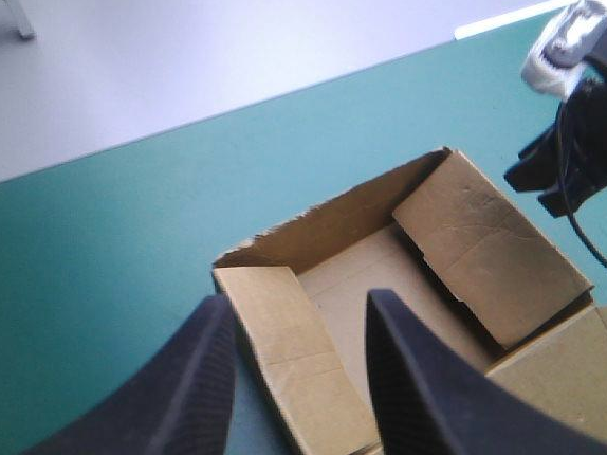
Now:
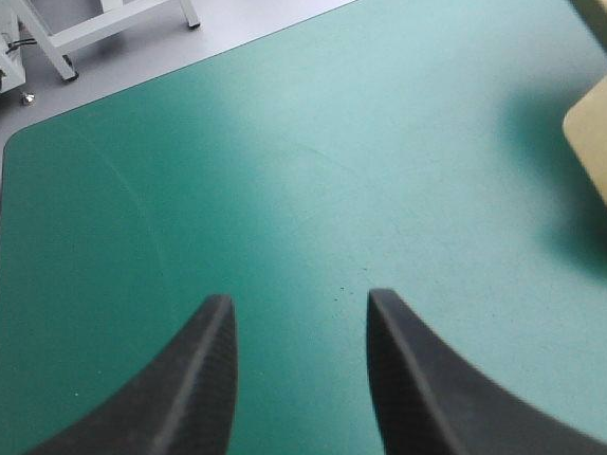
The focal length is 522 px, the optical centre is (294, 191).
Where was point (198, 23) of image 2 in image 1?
[32, 34]
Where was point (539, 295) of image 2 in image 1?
out of view
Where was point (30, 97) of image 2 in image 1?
out of view
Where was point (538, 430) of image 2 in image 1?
on the gripper
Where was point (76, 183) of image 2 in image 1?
out of view
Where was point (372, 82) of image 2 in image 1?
[247, 225]
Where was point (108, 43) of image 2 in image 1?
out of view
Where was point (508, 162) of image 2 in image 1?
hidden
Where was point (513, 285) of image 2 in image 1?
out of view
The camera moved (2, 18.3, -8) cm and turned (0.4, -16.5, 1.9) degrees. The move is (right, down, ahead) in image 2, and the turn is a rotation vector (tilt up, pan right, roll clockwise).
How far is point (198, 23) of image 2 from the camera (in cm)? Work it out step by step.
Match in image 1: (32, 34)
Lens distortion: small
Corrected for the turn = (32, 34) rotated by (-0.4, 16.5, -1.9) degrees = (196, 58)
Disparity in y = 58 - 23 = 35 px
Pixels from centre = 58 - 191 = -133 px
Depth = (focal length * move down - pixels from centre * move ahead) / disparity = (522 * 18.3 - (-133) * (-8)) / 35 = (9552.6 - 1064) / 35 = 8488.6 / 35 = 242.5 cm
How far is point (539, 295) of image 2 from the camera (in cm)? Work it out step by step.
Match in image 1: out of view, so can't triangulate
Depth ~ 46.5 cm
